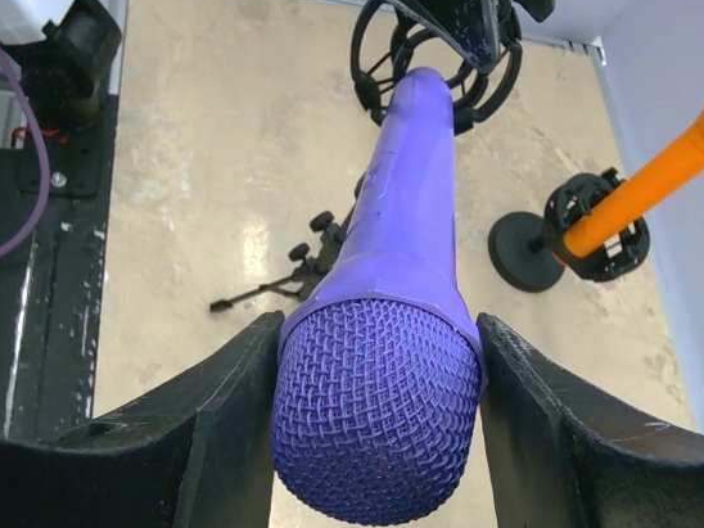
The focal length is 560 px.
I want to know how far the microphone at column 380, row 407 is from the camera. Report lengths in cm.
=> I'd estimate 10.4 cm.
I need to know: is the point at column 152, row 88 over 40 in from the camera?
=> No.
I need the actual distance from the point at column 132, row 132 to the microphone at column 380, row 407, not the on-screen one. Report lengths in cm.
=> About 60.1 cm apart.
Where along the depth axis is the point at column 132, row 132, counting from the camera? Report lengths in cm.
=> 62.5 cm, roughly.
